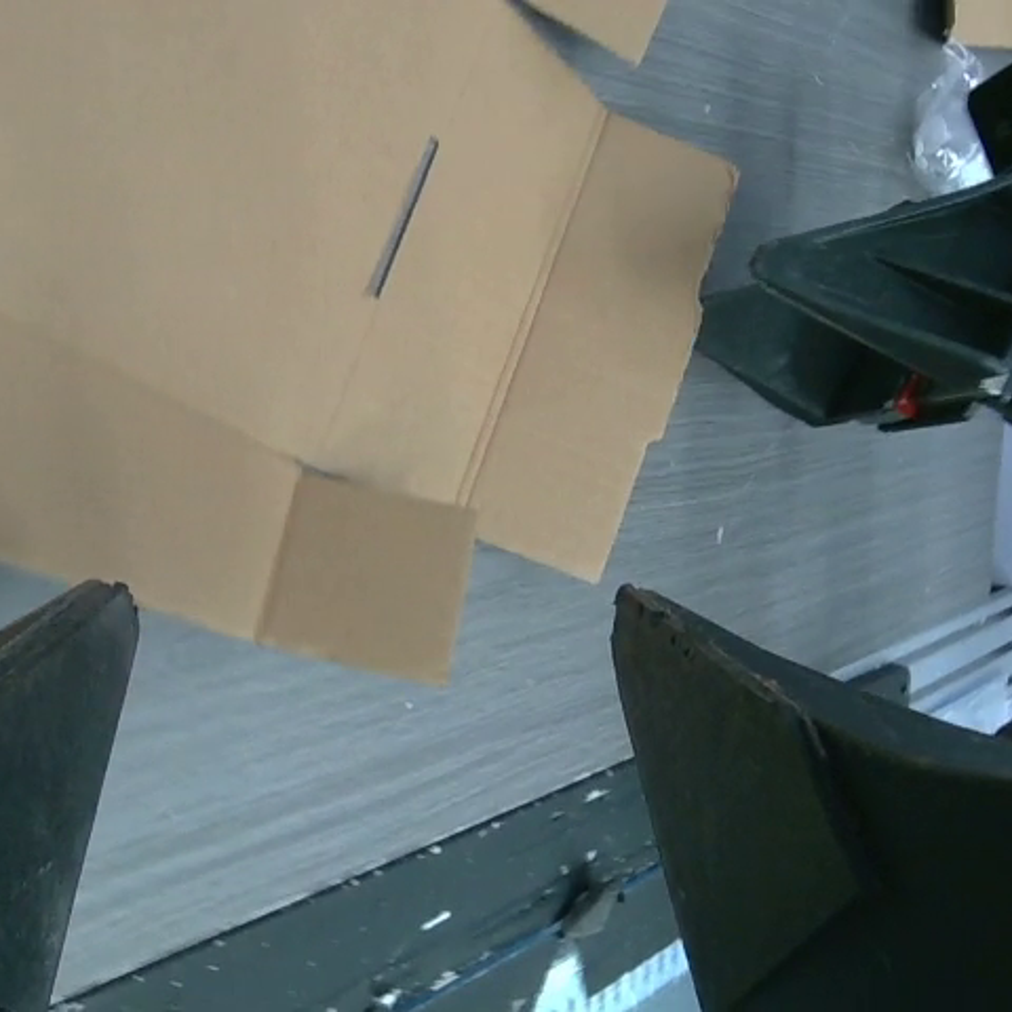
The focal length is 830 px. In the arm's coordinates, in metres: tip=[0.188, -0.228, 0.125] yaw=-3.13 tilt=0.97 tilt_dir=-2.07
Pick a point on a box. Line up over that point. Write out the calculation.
Box: pixel (235, 306)
Going straight down, the gripper lands at: (153, 549)
Error right in the image ≈ 0.026 m
Error up in the image ≈ 0.071 m
Image right, in the arm's axes = (cos(yaw), sin(yaw)) = (cos(-3.13), sin(-3.13)) = (-1.000, -0.012)
Image up, in the arm's axes = (-sin(yaw), cos(yaw)) = (0.012, -1.000)
Move = error right · image right + error up · image up = 0.026 · (-1.000, -0.012) + 0.071 · (0.012, -1.000) = (-0.025, -0.071) m
Target = tip + move = (0.188, -0.228) + (-0.025, -0.071) = (0.163, -0.299) m
Length of the move = √((-0.025)² + (-0.071)²) = 0.075 m
Lined up to begin with (within 0.02 m)? 0.075 ≥ 0.02, so no
